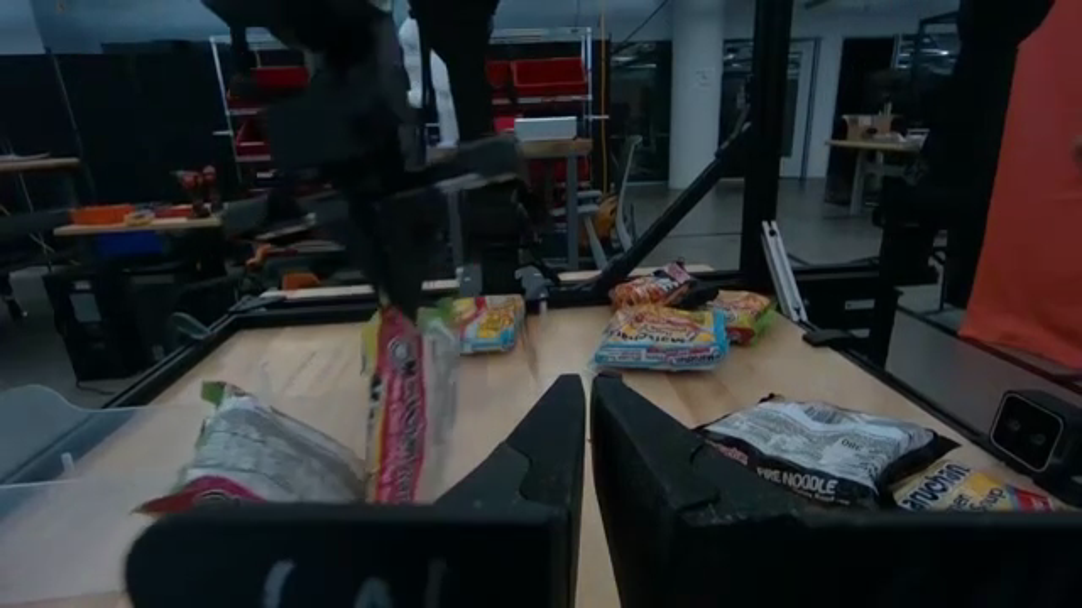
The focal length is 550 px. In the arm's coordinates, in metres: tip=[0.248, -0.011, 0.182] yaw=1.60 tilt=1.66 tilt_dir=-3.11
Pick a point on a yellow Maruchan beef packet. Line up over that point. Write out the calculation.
Yellow Maruchan beef packet: at (949, 488)
Spot straight below the gripper: below the picture
Offset right in the picture ~ 0.235 m
Offset up in the picture ~ 0.197 m
Picture right, in the arm's axes = (cos(yaw), sin(yaw)) = (cos(1.60), sin(1.60)) = (-0.029, 1.000)
Picture up, in the arm's axes = (-sin(yaw), cos(yaw)) = (-1.000, -0.029)
Move = offset right * picture right + offset up * picture up = 0.235 * (-0.029, 1.000) + 0.197 * (-1.000, -0.029) = (-0.204, 0.229) m
Goal = tip + move = (0.248, -0.011) + (-0.204, 0.229) = (0.044, 0.218) m
Distance to move = sqrt((-0.204)**2 + 0.229**2) = 0.307 m
Lined up before moving (within 0.02 m)? 0.307 >= 0.02, so no
